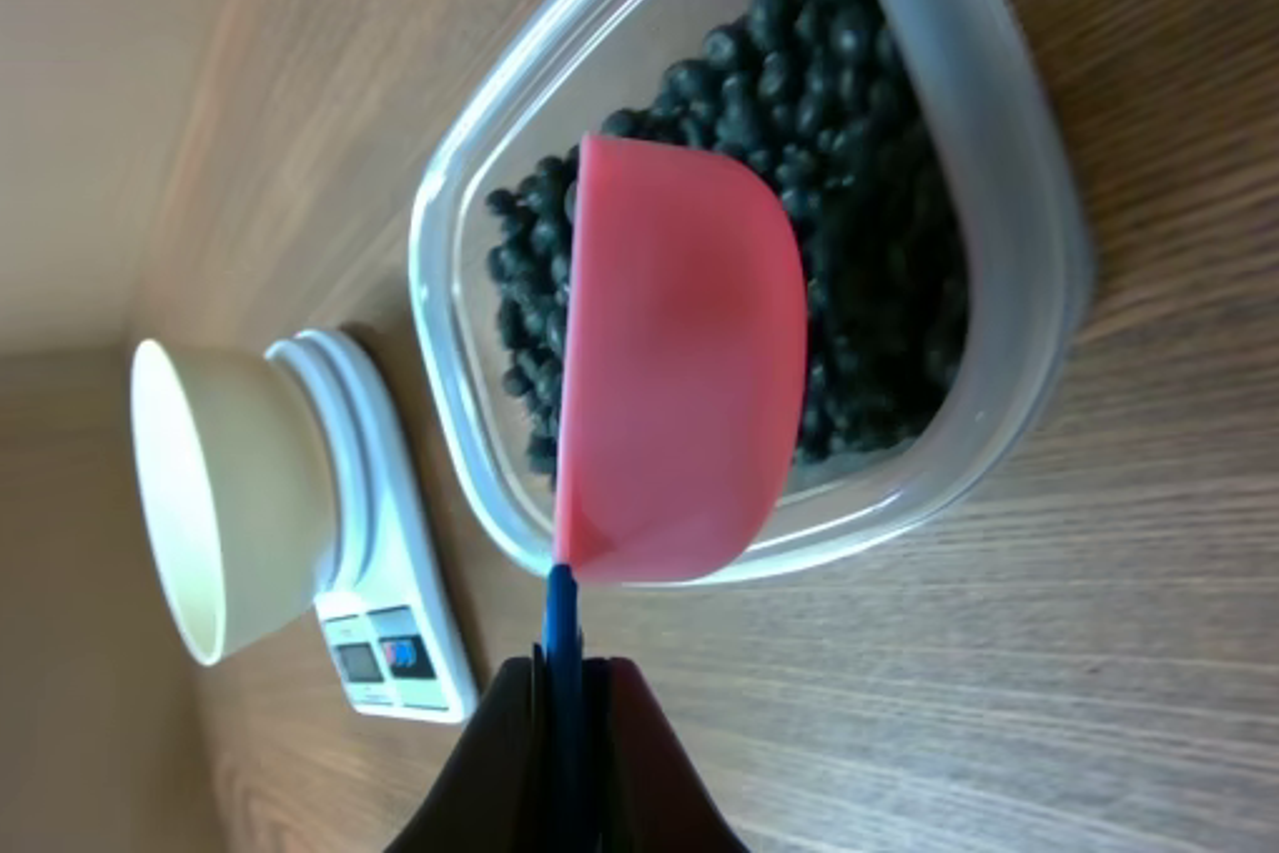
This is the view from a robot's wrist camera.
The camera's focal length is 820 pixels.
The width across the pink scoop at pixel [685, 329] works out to 3.4 centimetres.
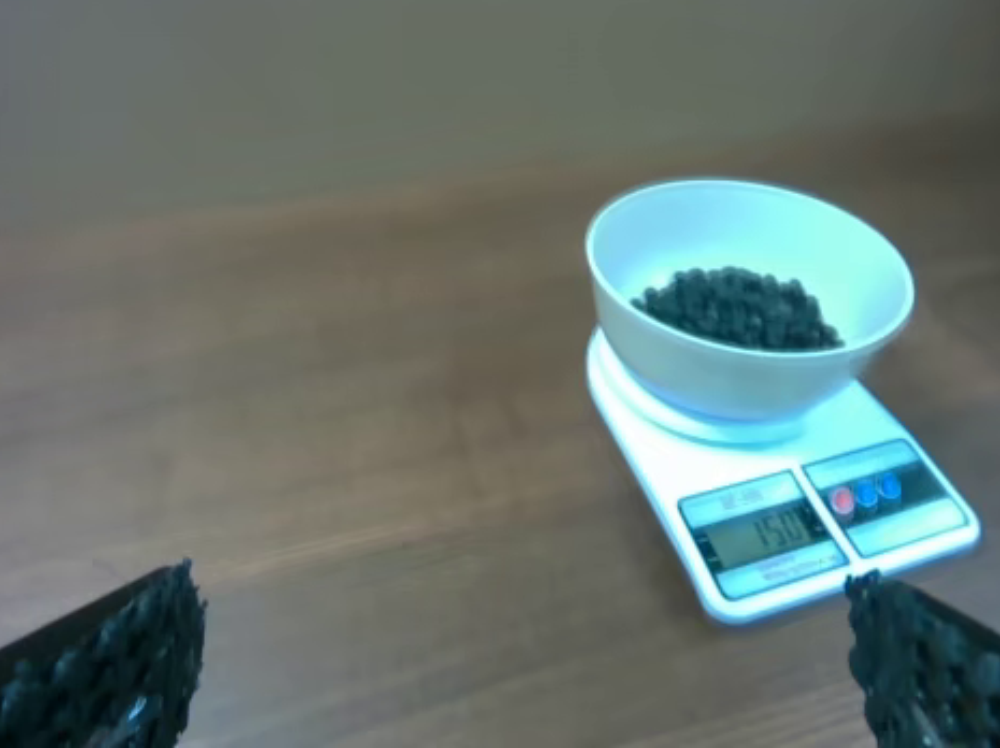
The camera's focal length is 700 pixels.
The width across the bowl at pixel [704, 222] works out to 15.6 centimetres.
